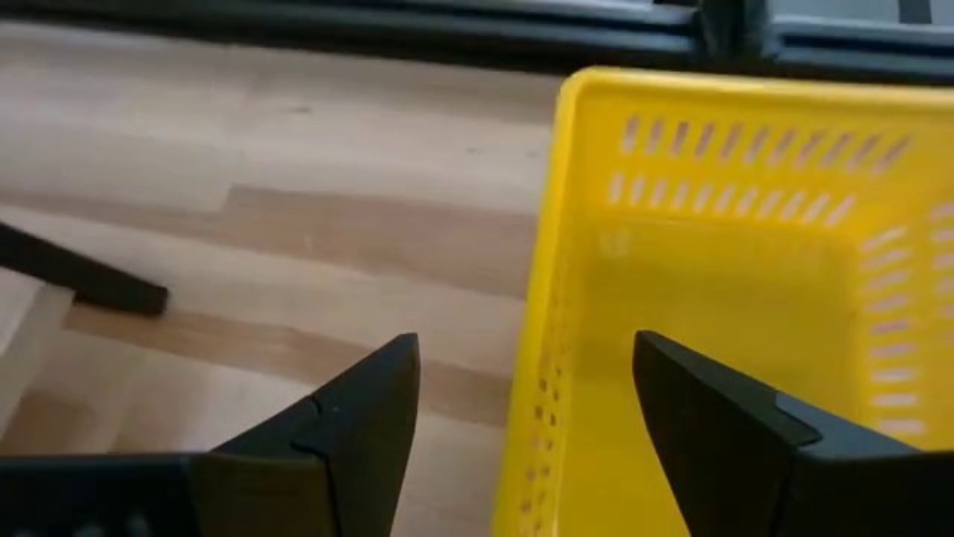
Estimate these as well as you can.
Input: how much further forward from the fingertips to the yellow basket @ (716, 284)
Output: 5.8 cm.
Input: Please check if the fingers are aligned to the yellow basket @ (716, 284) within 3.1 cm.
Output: No.
